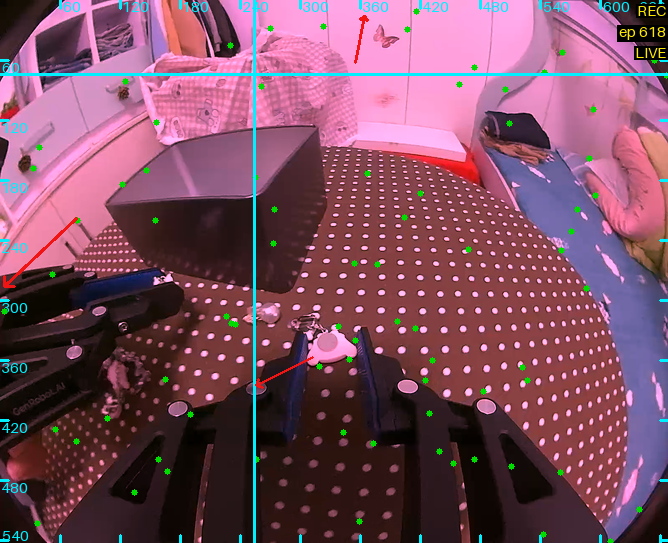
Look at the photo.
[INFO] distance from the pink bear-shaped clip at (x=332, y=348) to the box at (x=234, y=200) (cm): 8
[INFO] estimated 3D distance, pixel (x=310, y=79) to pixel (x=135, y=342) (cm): 99
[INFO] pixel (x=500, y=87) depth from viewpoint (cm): 81
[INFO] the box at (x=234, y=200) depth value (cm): 10
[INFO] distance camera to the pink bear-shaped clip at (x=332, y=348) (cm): 13
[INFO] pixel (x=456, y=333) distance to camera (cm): 13
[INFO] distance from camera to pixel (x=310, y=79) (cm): 75
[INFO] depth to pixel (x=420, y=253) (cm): 17
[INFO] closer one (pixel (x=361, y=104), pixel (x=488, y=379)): pixel (x=488, y=379)
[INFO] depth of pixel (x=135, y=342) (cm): 14
